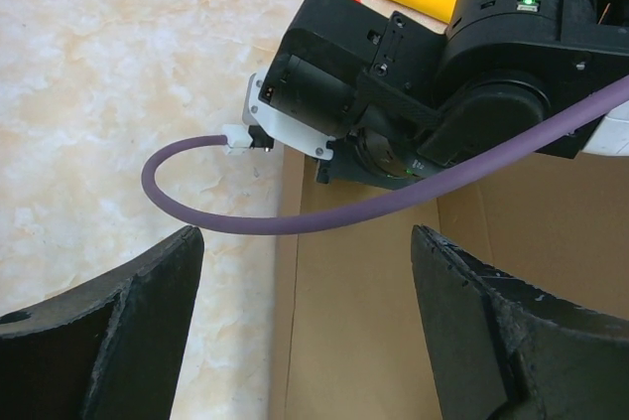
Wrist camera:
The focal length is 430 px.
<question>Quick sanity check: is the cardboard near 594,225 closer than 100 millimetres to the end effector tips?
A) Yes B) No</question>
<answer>B) No</answer>
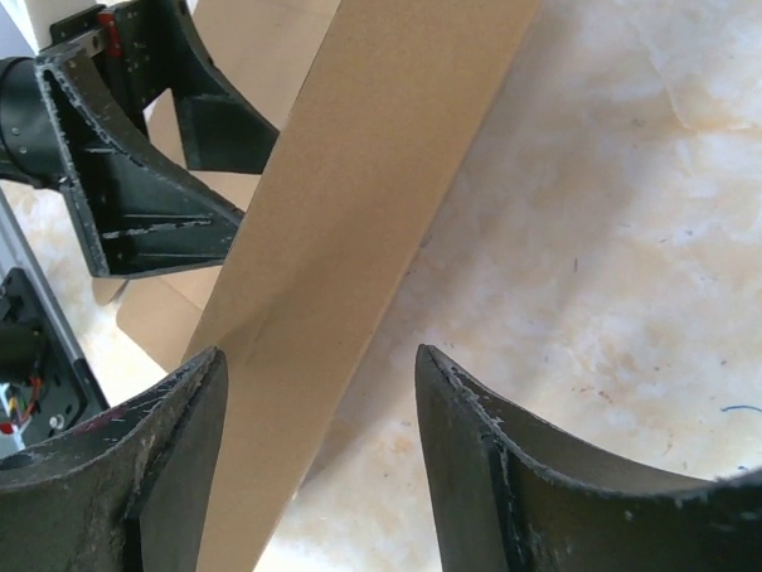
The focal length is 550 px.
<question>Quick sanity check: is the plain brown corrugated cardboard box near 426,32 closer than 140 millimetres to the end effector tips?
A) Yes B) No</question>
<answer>A) Yes</answer>
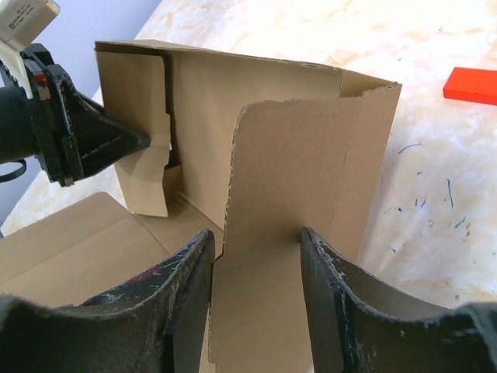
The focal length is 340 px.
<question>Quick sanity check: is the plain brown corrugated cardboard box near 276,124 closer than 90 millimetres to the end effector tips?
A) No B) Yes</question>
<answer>B) Yes</answer>
